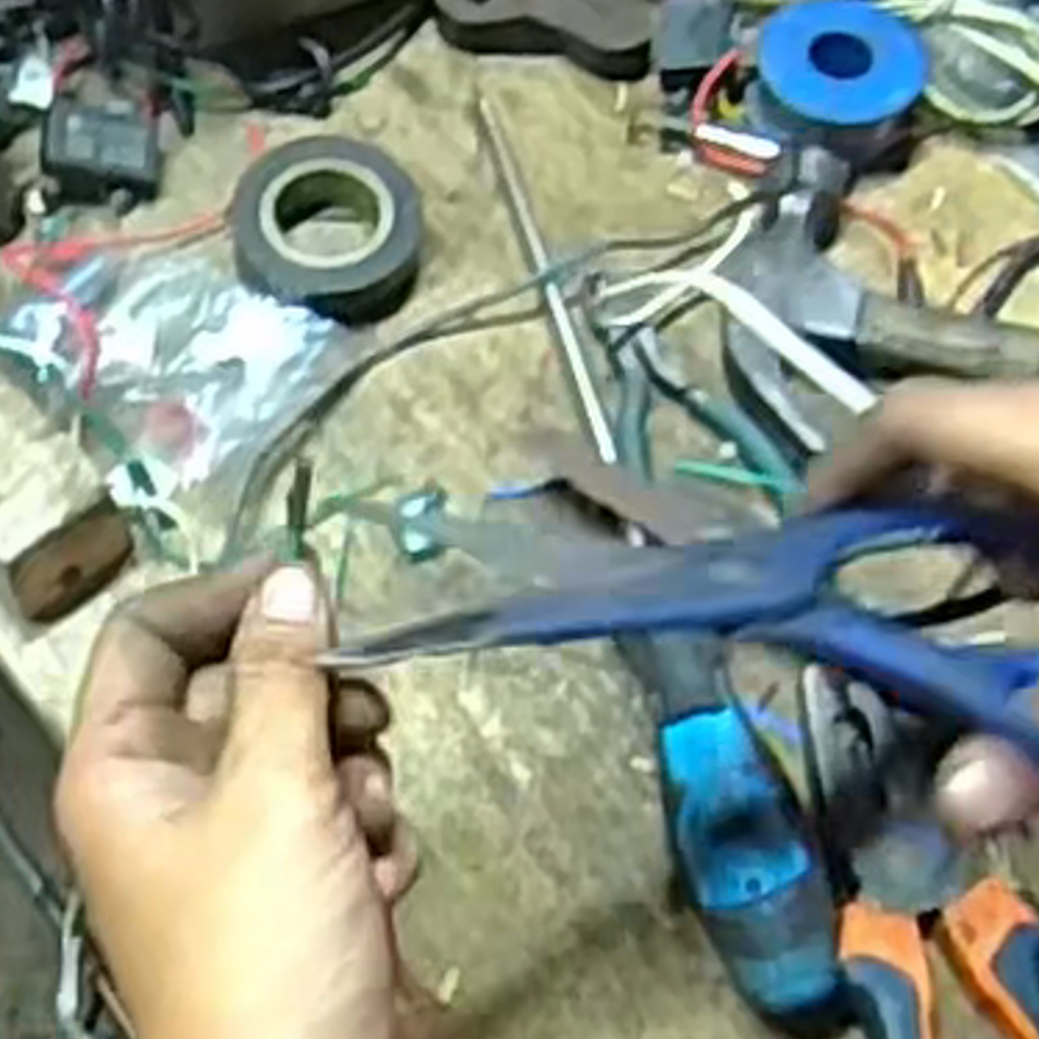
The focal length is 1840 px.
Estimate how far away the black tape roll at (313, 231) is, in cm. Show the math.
Opposite edges: (228, 230), (424, 230)
True size: about 6.3 cm
Apparent size = 424 - 228 = 196 px
Depth = focal length * true size / apparent size = 1840 * 6.3 / 196 = 59.1 cm
